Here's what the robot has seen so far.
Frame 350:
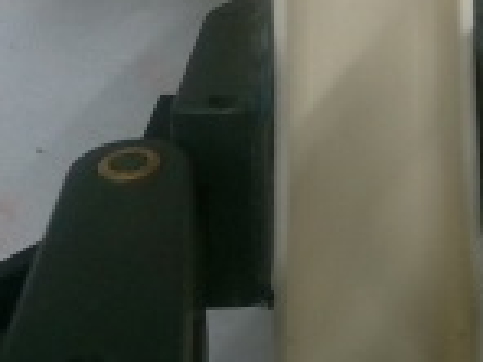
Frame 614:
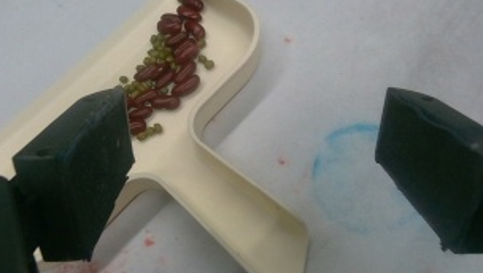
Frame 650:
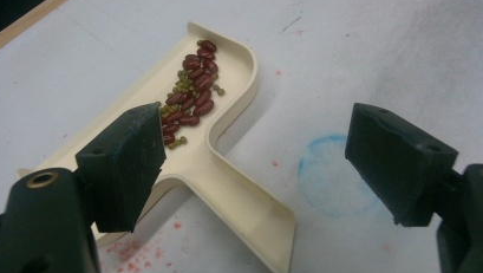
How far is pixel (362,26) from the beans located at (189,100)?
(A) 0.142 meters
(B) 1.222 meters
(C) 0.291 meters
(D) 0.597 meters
A

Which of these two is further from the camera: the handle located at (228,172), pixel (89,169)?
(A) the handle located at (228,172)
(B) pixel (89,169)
A

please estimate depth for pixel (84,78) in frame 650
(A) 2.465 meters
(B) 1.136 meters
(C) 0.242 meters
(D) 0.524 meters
C

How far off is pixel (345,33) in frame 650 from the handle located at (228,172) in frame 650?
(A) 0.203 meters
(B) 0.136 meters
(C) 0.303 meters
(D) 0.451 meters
B

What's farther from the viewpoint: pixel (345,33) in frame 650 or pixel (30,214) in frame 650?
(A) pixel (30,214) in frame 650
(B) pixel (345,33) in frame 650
B

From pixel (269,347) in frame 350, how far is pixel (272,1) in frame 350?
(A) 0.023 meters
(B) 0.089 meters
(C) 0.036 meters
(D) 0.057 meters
D

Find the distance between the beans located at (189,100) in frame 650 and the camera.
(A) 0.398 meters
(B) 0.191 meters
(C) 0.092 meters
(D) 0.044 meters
B

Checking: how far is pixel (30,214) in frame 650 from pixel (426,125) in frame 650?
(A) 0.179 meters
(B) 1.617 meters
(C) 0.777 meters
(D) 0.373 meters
A

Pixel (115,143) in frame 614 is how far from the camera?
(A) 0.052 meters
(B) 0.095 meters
B

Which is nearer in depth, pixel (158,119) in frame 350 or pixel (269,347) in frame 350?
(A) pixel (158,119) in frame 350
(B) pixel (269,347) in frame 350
A

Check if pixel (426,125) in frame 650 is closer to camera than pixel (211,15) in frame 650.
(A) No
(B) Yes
B

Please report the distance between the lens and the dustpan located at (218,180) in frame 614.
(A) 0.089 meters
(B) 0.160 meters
B

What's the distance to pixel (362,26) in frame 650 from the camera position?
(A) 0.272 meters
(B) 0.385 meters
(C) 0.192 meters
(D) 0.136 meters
C

